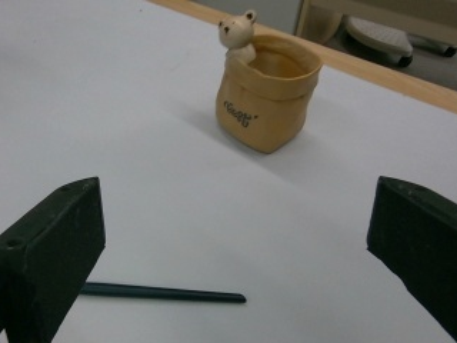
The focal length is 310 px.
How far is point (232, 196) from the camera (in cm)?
24.8
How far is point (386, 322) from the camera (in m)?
0.186
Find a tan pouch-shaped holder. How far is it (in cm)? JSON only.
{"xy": [266, 89], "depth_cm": 23.4}
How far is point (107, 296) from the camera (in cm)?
19.1
